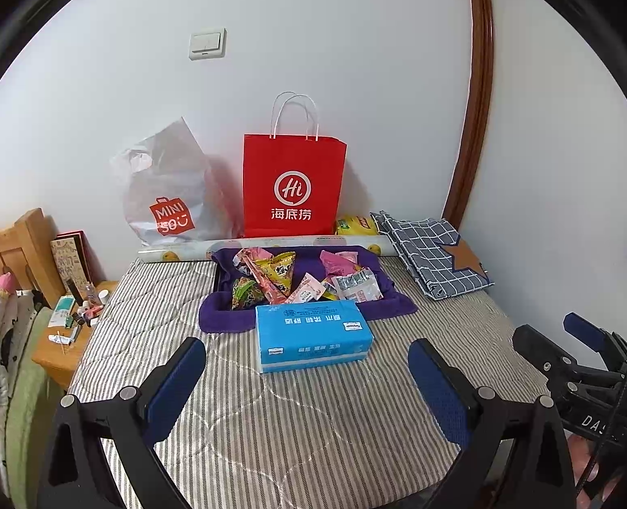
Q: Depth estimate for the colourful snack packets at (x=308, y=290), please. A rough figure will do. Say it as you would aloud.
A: Four hundred twenty-six millimetres
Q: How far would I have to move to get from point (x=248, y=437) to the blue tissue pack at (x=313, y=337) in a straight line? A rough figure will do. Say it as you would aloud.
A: One hundred fifty-four millimetres
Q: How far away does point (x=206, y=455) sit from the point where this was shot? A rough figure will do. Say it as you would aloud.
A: One hundred ninety-three millimetres
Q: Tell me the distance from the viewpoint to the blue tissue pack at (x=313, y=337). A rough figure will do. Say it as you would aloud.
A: Three hundred ten millimetres
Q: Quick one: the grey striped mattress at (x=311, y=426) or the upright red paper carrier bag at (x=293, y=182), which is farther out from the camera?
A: The upright red paper carrier bag
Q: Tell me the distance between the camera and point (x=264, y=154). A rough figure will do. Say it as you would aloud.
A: Five hundred five millimetres
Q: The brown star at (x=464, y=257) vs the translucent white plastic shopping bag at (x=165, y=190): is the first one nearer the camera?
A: No
